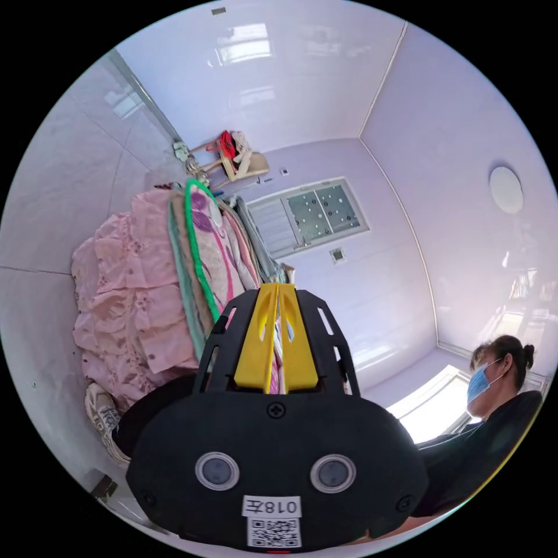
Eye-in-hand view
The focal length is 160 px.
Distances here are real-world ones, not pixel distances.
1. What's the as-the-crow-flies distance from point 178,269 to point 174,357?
Point 178,269 and point 174,357 sit about 16.6 cm from each other.
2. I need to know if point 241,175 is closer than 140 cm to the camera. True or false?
False.
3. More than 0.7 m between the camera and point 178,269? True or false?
False.
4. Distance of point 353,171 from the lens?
Measured from the camera, point 353,171 is 199.4 cm away.
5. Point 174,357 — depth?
Along the camera's viewing axis, point 174,357 is 25.1 cm out.
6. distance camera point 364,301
The distance from the camera to point 364,301 is 193.4 cm.
